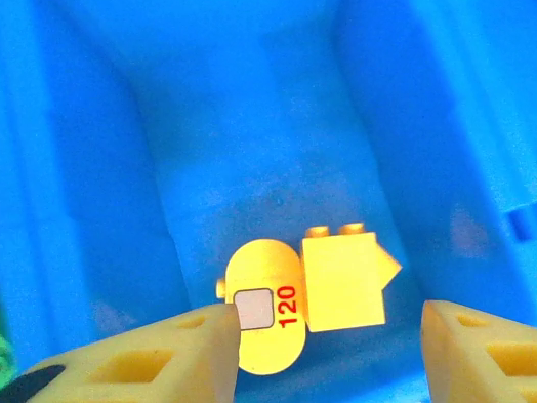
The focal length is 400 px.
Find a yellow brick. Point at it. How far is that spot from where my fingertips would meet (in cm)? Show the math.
Where the fingertips would meet: pixel (329, 325), depth ≈ 9.3 cm
Yellow brick: pixel (342, 281), depth ≈ 16.9 cm
Ahead = object depth - fingertip depth = 16.9 - 9.3 = 7.6 cm
Right of the fingertips ≈ 0.7 cm
Down from the fingertips ≈ 1.0 cm
Distance = √(ahead² + right² + down²) = √(7.6² + 0.7² + 1.0²) = 7.7 cm
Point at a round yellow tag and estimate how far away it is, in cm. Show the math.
Location: (262, 322)
Edge pixels: (255, 240), (268, 373)
Apparent size = √((268 - 255)² + (373 - 240)²) = 134 px
Real size ≈ 6.1 cm
Distance from the camera = focal length · real size / apparent size = 400 · 6.1 / 134 = 18.2 cm
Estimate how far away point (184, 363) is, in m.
0.06
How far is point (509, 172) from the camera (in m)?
0.14
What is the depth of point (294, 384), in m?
0.21
